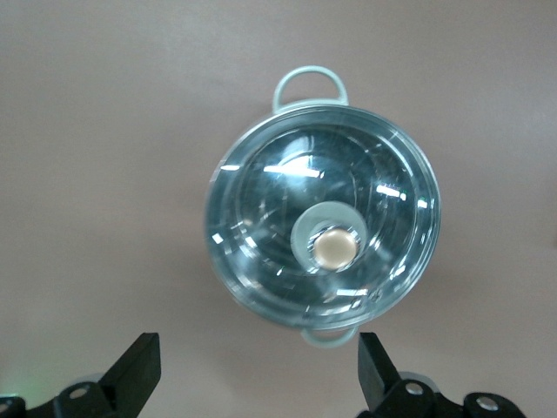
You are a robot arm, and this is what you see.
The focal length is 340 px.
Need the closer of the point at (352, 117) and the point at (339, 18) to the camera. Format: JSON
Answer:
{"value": "point at (352, 117)"}
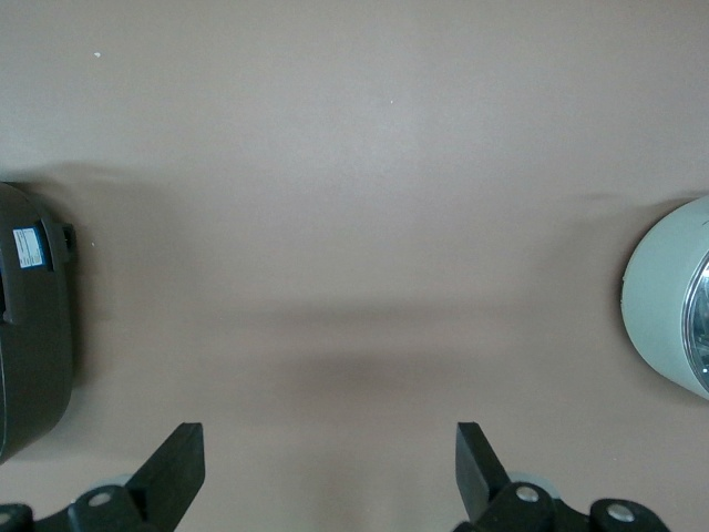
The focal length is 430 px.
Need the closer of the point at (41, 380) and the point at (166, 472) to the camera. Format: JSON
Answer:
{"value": "point at (166, 472)"}
